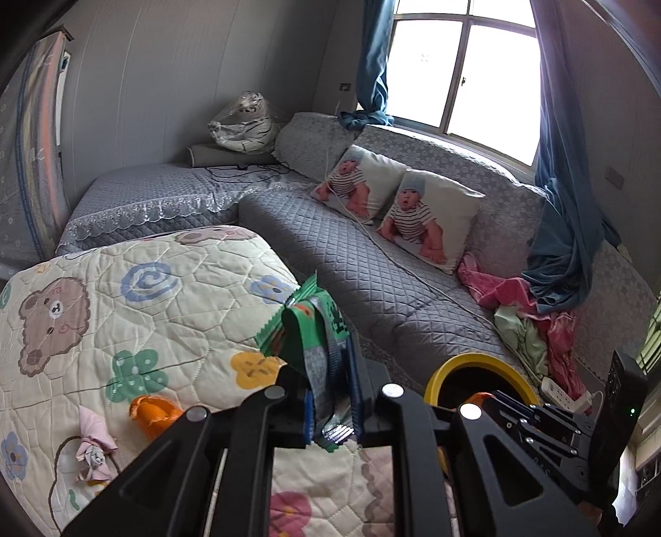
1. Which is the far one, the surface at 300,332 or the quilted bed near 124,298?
The quilted bed near 124,298
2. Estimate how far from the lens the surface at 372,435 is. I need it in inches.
2.4 in
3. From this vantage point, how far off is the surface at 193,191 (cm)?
108.4 cm
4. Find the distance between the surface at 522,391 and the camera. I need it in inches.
14.1 in
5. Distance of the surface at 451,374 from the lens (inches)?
15.6 in
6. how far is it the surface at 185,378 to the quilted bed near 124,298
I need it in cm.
20.0 cm
